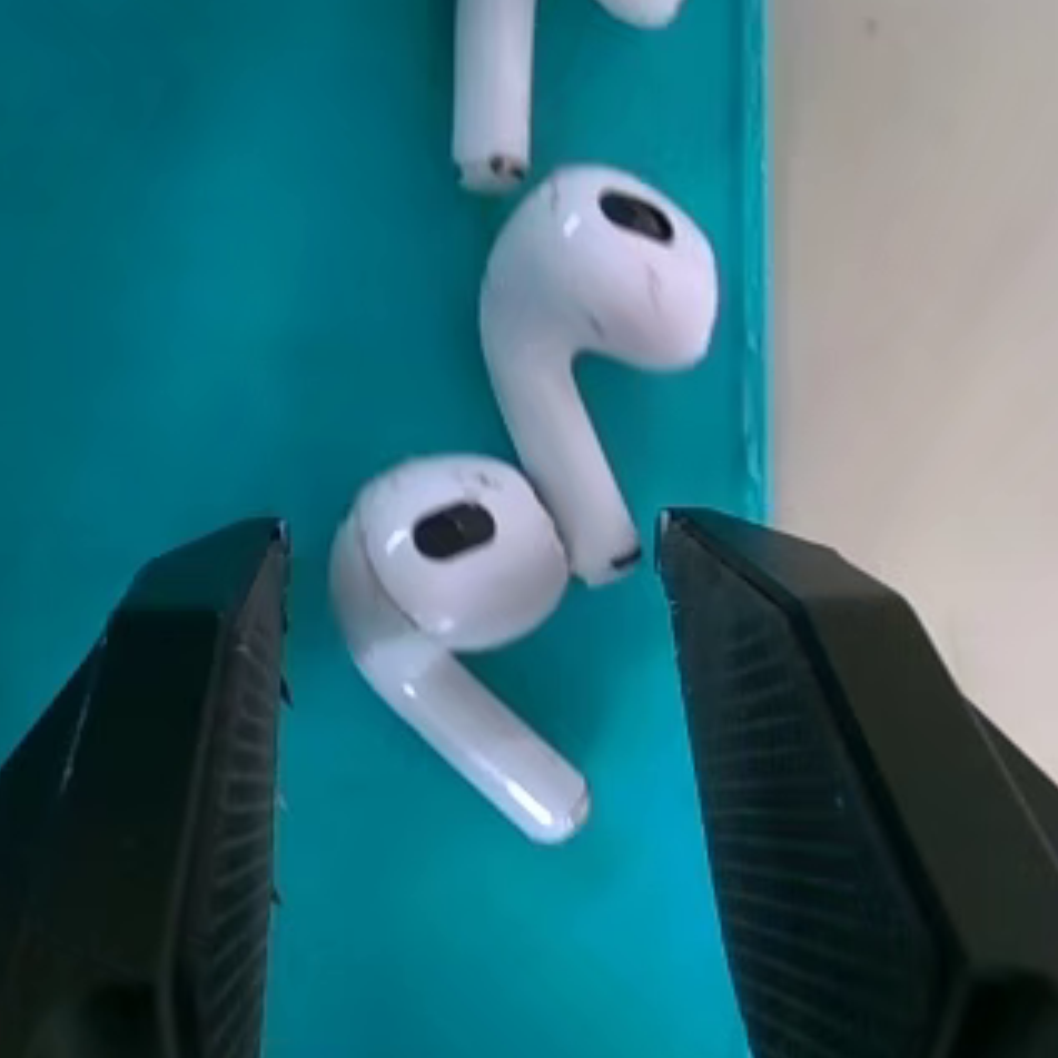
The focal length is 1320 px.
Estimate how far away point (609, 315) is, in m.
0.113
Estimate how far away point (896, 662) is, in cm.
7.1
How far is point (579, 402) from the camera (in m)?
0.120
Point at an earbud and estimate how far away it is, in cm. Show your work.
Location: (445, 552)
Edges: (437, 460), (468, 779)
Size in the image = √((468 − 437)² + (779 − 460)²) = 321 px
Actual size ≈ 2.8 cm
Depth = focal length × actual size ÷ size in the image = 1320 × 2.8 ÷ 321 = 11.5 cm
